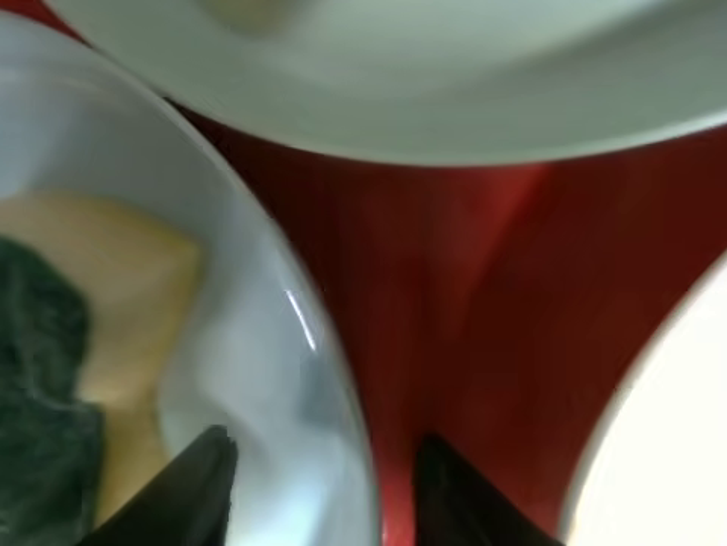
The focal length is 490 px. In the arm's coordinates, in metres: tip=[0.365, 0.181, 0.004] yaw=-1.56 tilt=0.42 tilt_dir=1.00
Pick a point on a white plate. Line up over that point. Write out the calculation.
White plate: pixel (718, 425)
Going straight down, the gripper lands at: (331, 433)
Error right in the picture ~ 0.063 m
Error up in the picture ~ 0.016 m
Picture right, in the arm's axes = (cos(yaw), sin(yaw)) = (cos(-1.56), sin(-1.56)) = (0.011, -1.000)
Picture up, in the arm's axes = (-sin(yaw), cos(yaw)) = (1.000, 0.011)
Move = error right * picture right + error up * picture up = 0.063 * (0.011, -1.000) + 0.016 * (1.000, 0.011) = (0.017, -0.063) m
Goal = tip + move = (0.365, 0.181) + (0.017, -0.063) = (0.382, 0.118) m
Distance to move = sqrt(0.017**2 + (-0.063)**2) = 0.065 m
Lined up before the move (within 0.02 m)? 0.065 >= 0.02, so no
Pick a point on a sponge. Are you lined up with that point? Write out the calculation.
Sponge: pixel (6, 378)
Going straight down, the gripper lands at: (331, 433)
Error right in the picture ~ -0.053 m
Error up in the picture ~ 0.017 m
Picture right, in the arm's axes = (cos(yaw), sin(yaw)) = (cos(-1.56), sin(-1.56)) = (0.011, -1.000)
Picture up, in the arm's axes = (-sin(yaw), cos(yaw)) = (1.000, 0.011)
Move = error right * picture right + error up * picture up = -0.053 * (0.011, -1.000) + 0.017 * (1.000, 0.011) = (0.016, 0.053) m
Goal = tip + move = (0.365, 0.181) + (0.016, 0.053) = (0.381, 0.234) m
Distance to move = sqrt(0.016**2 + 0.053**2) = 0.055 m
Lined up (within 0.02 m)? 0.055 >= 0.02, so no
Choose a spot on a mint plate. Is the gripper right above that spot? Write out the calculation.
Mint plate: pixel (447, 75)
Going straight down, the gripper lands at: (331, 433)
Error right in the picture ~ 0.020 m
Error up in the picture ~ 0.069 m
Picture right, in the arm's axes = (cos(yaw), sin(yaw)) = (cos(-1.56), sin(-1.56)) = (0.011, -1.000)
Picture up, in the arm's axes = (-sin(yaw), cos(yaw)) = (1.000, 0.011)
Move = error right * picture right + error up * picture up = 0.020 * (0.011, -1.000) + 0.069 * (1.000, 0.011) = (0.069, -0.019) m
Goal = tip + move = (0.365, 0.181) + (0.069, -0.019) = (0.434, 0.162) m
Distance to move = sqrt(0.069**2 + (-0.019)**2) = 0.072 m
Lined up (within 0.02 m)? 0.072 >= 0.02, so no
